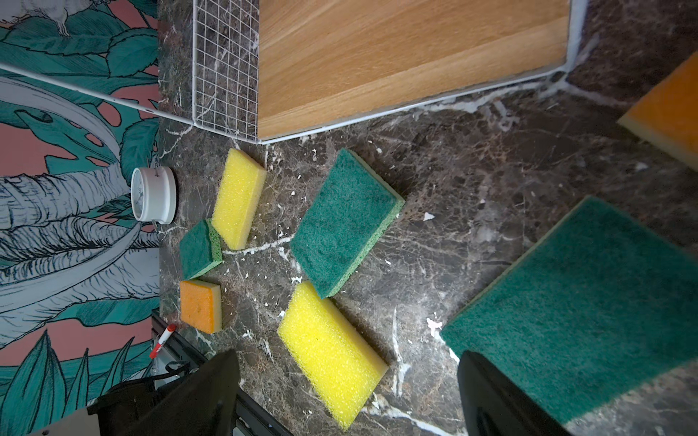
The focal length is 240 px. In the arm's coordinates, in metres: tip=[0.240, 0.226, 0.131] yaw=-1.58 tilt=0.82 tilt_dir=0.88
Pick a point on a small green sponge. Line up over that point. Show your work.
Small green sponge: at (354, 208)
Where the gripper would land: (443, 297)
Offset right in the picture ≈ -0.068 m
Offset up in the picture ≈ 0.065 m
Picture right, in the arm's axes = (cos(yaw), sin(yaw)) = (cos(-1.58), sin(-1.58)) = (-0.009, -1.000)
Picture up, in the arm's axes = (-sin(yaw), cos(yaw)) = (1.000, -0.009)
Move = offset right · picture right + offset up · picture up = -0.068 · (-0.009, -1.000) + 0.065 · (1.000, -0.009) = (0.066, 0.067) m
Target = tip + move = (0.240, 0.226) + (0.066, 0.067) = (0.306, 0.293) m
Distance to move = √(0.066² + 0.067²) = 0.094 m
Already lined up (within 0.02 m)? 0.094 ≥ 0.02, so no
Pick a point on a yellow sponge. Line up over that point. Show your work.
Yellow sponge: at (343, 367)
Where the gripper would land: (443, 297)
Offset right in the picture ≈ -0.082 m
Offset up in the picture ≈ -0.068 m
Picture right, in the arm's axes = (cos(yaw), sin(yaw)) = (cos(-1.58), sin(-1.58)) = (-0.009, -1.000)
Picture up, in the arm's axes = (-sin(yaw), cos(yaw)) = (1.000, -0.009)
Move = offset right · picture right + offset up · picture up = -0.082 · (-0.009, -1.000) + (-0.068) · (1.000, -0.009) = (-0.067, 0.083) m
Target = tip + move = (0.240, 0.226) + (-0.067, 0.083) = (0.173, 0.309) m
Distance to move = √((-0.067)² + 0.083²) = 0.107 m
Already lined up (within 0.02 m)? 0.107 ≥ 0.02, so no
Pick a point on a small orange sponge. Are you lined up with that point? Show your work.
Small orange sponge: at (200, 294)
Where the gripper would land: (443, 297)
Offset right in the picture ≈ -0.383 m
Offset up in the picture ≈ -0.052 m
Picture right, in the arm's axes = (cos(yaw), sin(yaw)) = (cos(-1.58), sin(-1.58)) = (-0.009, -1.000)
Picture up, in the arm's axes = (-sin(yaw), cos(yaw)) = (1.000, -0.009)
Move = offset right · picture right + offset up · picture up = -0.383 · (-0.009, -1.000) + (-0.052) · (1.000, -0.009) = (-0.049, 0.383) m
Target = tip + move = (0.240, 0.226) + (-0.049, 0.383) = (0.191, 0.609) m
Distance to move = √((-0.049)² + 0.383²) = 0.386 m
Lined up (within 0.02 m)? 0.386 ≥ 0.02, so no
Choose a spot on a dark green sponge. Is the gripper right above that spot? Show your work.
Dark green sponge: at (582, 323)
Where the gripper would land: (443, 297)
Offset right in the picture ≈ 0.075 m
Offset up in the picture ≈ 0.004 m
Picture right, in the arm's axes = (cos(yaw), sin(yaw)) = (cos(-1.58), sin(-1.58)) = (-0.009, -1.000)
Picture up, in the arm's axes = (-sin(yaw), cos(yaw)) = (1.000, -0.009)
Move = offset right · picture right + offset up · picture up = 0.075 · (-0.009, -1.000) + 0.004 · (1.000, -0.009) = (0.003, -0.075) m
Target = tip + move = (0.240, 0.226) + (0.003, -0.075) = (0.243, 0.151) m
Distance to move = √(0.003² + (-0.075)²) = 0.075 m
Lined up (within 0.02 m)? 0.075 ≥ 0.02, so no
